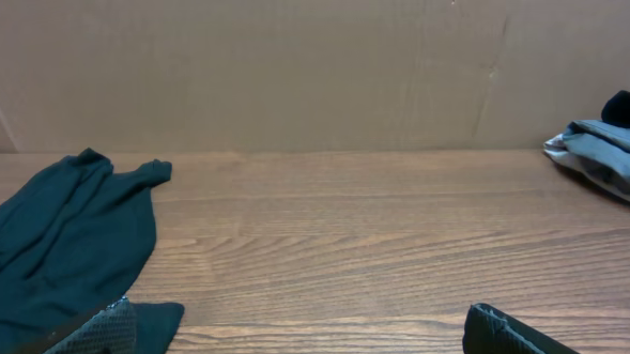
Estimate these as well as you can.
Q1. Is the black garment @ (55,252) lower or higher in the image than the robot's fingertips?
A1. In the image, the black garment @ (55,252) appears higher than the robot's fingertips.

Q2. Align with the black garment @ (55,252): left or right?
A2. I'm going with left.

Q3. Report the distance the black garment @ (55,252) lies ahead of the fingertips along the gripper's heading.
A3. Close to 22.2 cm.

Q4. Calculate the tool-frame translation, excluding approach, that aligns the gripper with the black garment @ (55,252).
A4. The gripper should go 25.5 cm left and 14.0 cm down.

